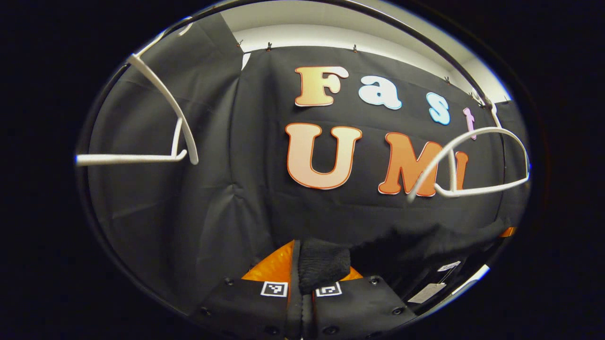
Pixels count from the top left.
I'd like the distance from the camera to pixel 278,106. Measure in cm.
~67.3 cm
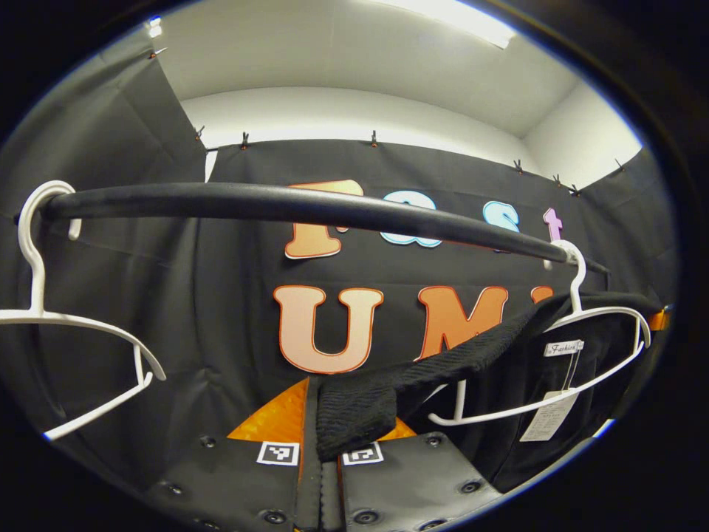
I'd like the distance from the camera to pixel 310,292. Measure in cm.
~68.0 cm
